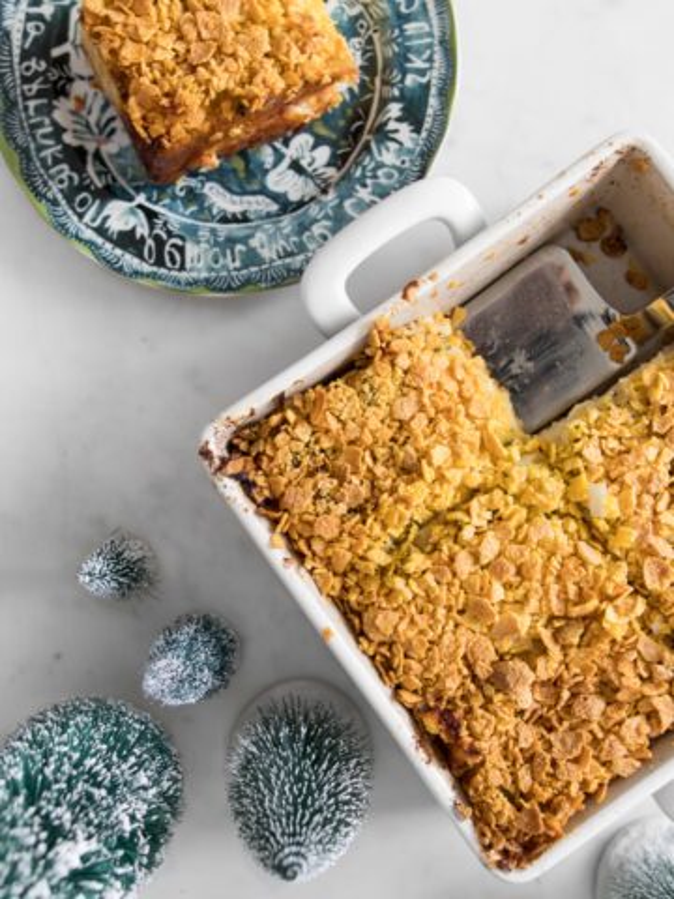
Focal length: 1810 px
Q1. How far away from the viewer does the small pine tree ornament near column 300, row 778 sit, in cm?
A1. ~80.1 cm

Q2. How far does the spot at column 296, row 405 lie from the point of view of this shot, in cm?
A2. ~78.0 cm

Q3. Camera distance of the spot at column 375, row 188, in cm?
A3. ~86.5 cm

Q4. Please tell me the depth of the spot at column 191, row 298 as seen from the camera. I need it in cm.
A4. ~87.4 cm

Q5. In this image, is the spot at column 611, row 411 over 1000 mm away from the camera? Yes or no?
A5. no

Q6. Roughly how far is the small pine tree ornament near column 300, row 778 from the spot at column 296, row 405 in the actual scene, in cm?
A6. ~16.6 cm

